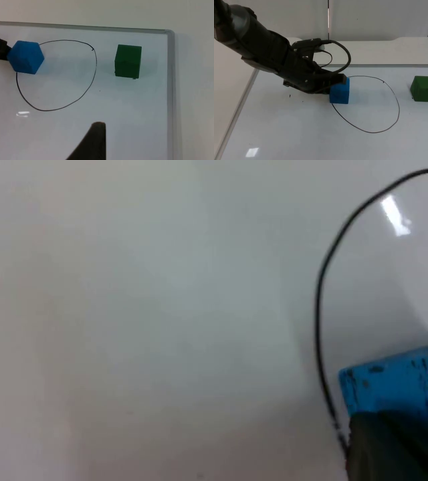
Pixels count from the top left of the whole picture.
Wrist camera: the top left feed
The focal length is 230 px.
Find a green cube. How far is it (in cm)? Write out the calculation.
Location: (128, 60)
Endpoints: (126, 77), (129, 45)
Size in the image = √((129 − 126)² + (77 − 45)²) = 32 px
Physical size ≈ 6.7 cm
Depth = focal length × physical size ÷ size in the image = 230 × 6.7 ÷ 32 = 48.2 cm
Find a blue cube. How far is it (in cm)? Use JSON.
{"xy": [26, 57], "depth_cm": 46.2}
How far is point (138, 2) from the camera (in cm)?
67.5
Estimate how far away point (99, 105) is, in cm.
44.1
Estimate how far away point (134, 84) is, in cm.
47.0
